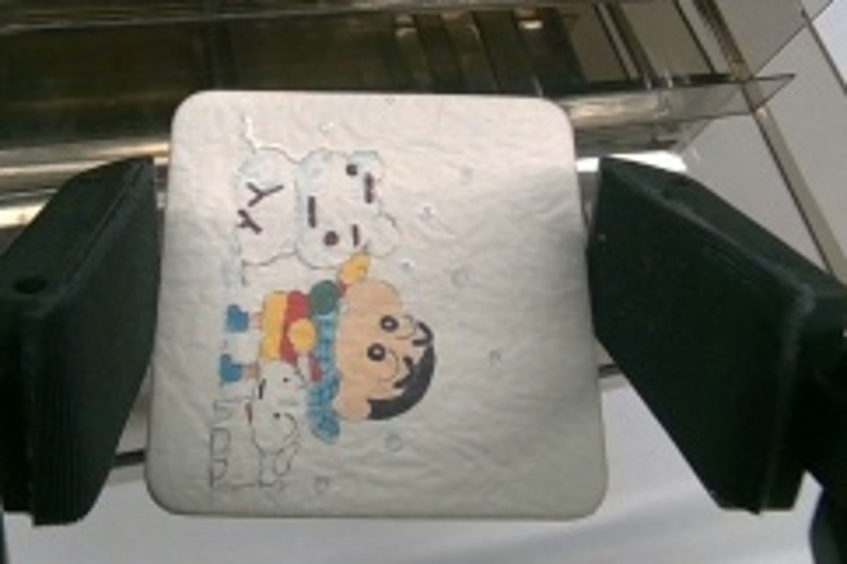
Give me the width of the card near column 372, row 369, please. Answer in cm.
5.5 cm
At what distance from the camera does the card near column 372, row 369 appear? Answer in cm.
9.5 cm
